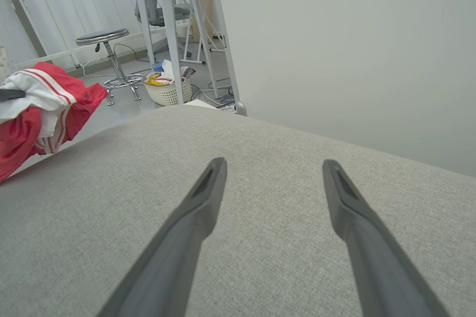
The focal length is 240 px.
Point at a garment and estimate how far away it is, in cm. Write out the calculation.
Location: (31, 123)
Edge pixels: (6, 78), (48, 153)
Span in the image = √((48 − 6)² + (153 − 78)²) = 86 px
Physical span ≈ 12.2 cm
Depth = focal length × physical span ÷ span in the image = 240 × 12.2 ÷ 86 = 34.0 cm
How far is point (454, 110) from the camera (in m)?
0.424
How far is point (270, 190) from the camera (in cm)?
27.5
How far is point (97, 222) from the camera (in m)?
0.267
